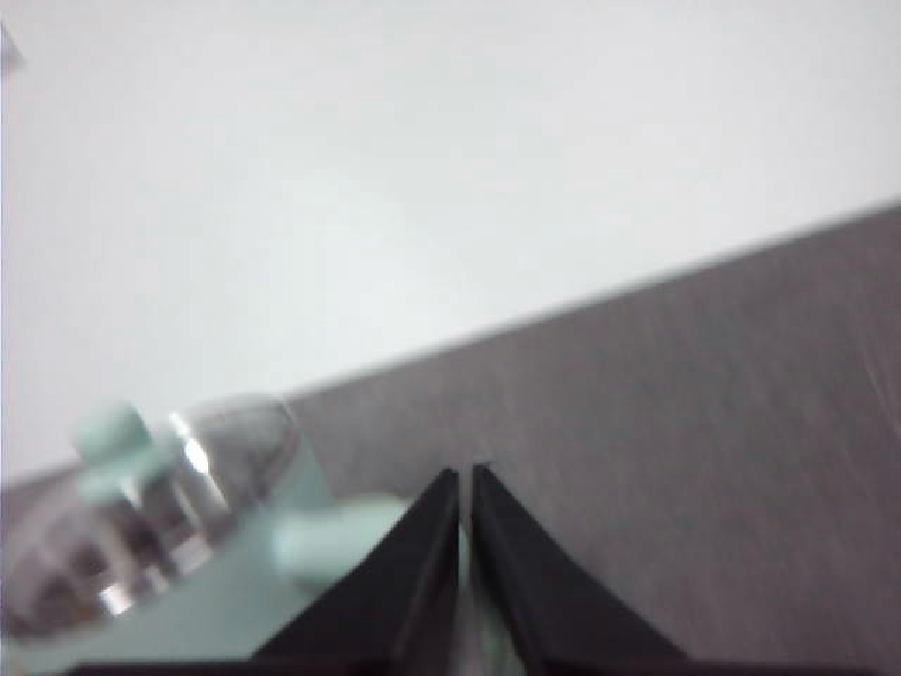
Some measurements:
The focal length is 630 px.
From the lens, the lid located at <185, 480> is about 12.9 inches away.
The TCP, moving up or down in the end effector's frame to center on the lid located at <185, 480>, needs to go 4.5 inches down.
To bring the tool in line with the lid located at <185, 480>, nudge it left.
